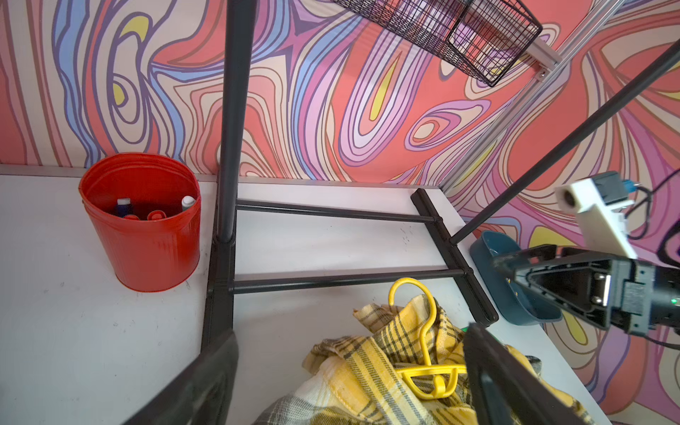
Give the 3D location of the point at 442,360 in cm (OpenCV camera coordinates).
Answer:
(11.7, 16.4, 27.6)

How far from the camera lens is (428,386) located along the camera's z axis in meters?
0.237

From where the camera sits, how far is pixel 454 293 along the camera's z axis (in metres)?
0.582

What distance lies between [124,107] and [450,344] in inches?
23.09

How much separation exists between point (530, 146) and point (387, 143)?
438mm

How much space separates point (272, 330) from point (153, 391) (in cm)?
14.8

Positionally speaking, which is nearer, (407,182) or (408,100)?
(408,100)

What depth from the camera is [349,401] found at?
18.8 cm

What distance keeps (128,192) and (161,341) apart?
0.187 meters

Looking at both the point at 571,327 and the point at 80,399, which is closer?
the point at 80,399

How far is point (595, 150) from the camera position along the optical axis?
58.8cm

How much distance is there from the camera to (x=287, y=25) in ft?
1.298

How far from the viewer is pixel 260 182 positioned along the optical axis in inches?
22.61

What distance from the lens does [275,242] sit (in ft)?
1.546

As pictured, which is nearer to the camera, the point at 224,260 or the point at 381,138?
the point at 224,260

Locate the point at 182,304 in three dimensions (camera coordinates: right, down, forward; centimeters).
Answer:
(-23.0, 12.9, 34.4)

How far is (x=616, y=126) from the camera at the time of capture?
56.0 centimetres
